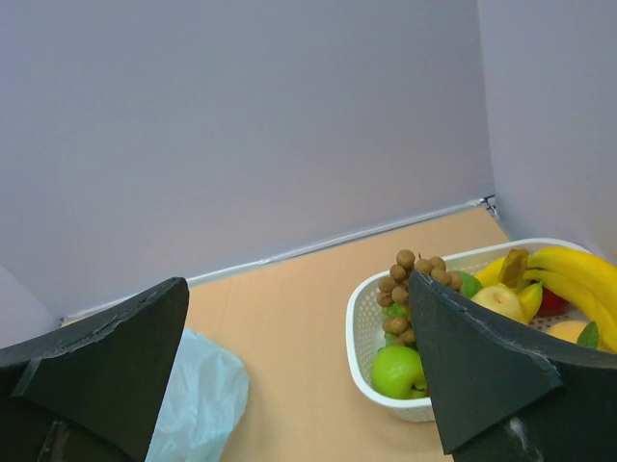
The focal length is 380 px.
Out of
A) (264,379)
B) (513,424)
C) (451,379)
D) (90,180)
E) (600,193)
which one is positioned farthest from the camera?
(90,180)

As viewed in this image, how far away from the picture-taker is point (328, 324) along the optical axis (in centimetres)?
69.4

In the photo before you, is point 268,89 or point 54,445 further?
point 268,89

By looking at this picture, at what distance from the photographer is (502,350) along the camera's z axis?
77mm

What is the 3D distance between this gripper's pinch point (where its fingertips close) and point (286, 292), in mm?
670

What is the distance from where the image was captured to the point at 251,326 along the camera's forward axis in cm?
75.7

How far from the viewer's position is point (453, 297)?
11.4 centimetres

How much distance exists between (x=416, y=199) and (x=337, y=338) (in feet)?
1.207

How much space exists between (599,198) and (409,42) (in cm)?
39.8

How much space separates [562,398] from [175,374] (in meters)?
0.572

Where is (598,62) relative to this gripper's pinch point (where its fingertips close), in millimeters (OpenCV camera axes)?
(317, -199, 254)

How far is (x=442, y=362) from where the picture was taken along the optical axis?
11.2 centimetres

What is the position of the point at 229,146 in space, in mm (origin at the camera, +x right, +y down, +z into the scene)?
(-152, -174, 786)

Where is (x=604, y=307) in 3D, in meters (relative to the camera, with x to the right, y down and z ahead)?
(0.344, 0.086, 0.434)

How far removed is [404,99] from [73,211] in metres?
0.760

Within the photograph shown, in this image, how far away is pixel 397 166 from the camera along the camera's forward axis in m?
0.803

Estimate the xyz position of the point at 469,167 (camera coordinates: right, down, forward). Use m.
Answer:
(0.346, -0.135, 0.800)

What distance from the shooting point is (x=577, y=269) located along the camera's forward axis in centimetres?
45.7

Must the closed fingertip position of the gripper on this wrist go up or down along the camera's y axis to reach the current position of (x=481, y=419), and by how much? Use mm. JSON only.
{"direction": "down", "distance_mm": 23}

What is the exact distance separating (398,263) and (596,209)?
254 mm

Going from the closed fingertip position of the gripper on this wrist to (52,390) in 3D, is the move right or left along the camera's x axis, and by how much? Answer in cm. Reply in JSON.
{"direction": "left", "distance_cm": 4.3}

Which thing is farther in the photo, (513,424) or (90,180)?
(90,180)

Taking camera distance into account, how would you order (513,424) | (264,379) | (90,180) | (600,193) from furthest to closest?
1. (90,180)
2. (264,379)
3. (600,193)
4. (513,424)

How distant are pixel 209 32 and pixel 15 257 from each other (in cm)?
75.1

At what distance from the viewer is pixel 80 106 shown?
74.2cm

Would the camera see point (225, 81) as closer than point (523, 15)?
No

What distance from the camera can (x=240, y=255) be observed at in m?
0.943
